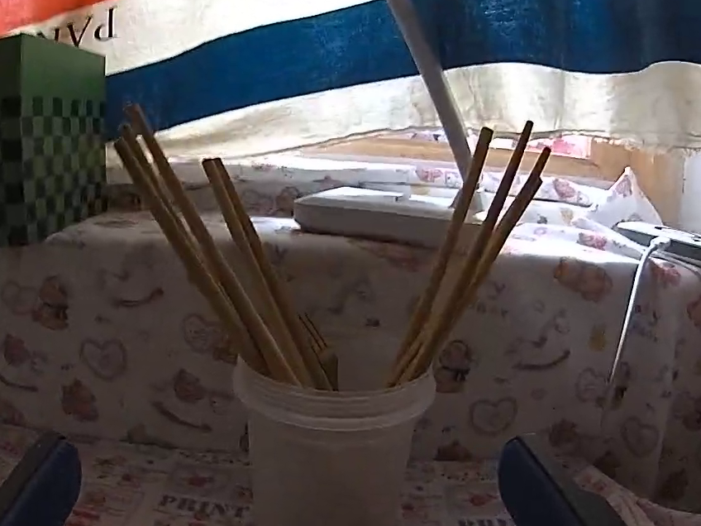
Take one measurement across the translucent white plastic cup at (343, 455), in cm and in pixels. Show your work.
True span: about 7.6 cm
Edges: (252, 469), (410, 445)
Span in pixels = sqrt((410 - 252)^2 + (469 - 445)^2) = 160 px
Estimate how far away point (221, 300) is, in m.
0.198
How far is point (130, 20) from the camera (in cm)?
38.6
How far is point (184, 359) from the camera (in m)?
0.319
